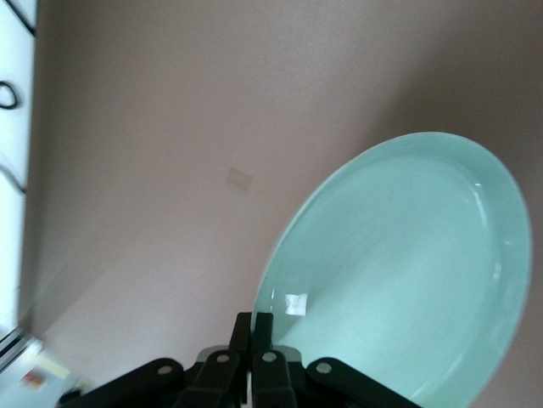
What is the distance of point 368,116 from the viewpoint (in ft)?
1.06

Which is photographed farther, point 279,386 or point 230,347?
point 230,347

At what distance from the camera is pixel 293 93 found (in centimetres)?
33.1

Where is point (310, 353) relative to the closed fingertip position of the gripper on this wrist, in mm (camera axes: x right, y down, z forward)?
(30, 16, 11)

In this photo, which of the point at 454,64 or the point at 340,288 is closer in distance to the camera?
the point at 340,288

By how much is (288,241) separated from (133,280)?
1.500 ft

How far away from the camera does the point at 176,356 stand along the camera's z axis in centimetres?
61.0

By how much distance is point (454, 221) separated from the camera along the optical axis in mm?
181

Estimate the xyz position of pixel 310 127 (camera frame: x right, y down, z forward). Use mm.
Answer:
(38, -83, 344)

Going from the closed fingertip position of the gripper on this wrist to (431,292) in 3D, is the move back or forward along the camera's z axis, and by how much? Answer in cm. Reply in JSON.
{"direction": "forward", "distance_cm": 2.7}

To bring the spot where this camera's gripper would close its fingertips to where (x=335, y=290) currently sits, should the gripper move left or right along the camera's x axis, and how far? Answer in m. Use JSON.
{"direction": "right", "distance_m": 0.043}

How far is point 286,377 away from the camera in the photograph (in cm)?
10.3

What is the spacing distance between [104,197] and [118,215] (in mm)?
31

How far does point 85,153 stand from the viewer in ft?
1.42

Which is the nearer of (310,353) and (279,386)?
(279,386)

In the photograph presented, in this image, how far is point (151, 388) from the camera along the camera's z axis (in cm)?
10.0

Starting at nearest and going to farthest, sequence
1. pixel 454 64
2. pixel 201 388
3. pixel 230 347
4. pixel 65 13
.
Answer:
pixel 201 388
pixel 230 347
pixel 454 64
pixel 65 13

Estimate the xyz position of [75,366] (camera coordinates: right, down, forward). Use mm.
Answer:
(-446, 356, 730)

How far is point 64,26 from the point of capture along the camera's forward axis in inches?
14.07

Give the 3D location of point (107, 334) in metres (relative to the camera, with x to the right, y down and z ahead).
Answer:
(-0.323, 0.245, 0.632)

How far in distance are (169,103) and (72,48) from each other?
0.12 meters

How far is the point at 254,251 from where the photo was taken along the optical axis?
1.450 ft

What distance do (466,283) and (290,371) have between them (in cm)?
13.5

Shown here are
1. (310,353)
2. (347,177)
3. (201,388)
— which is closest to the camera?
(201,388)

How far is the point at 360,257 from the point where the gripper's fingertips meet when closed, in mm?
67

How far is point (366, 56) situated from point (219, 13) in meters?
0.15

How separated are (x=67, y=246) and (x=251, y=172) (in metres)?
0.36
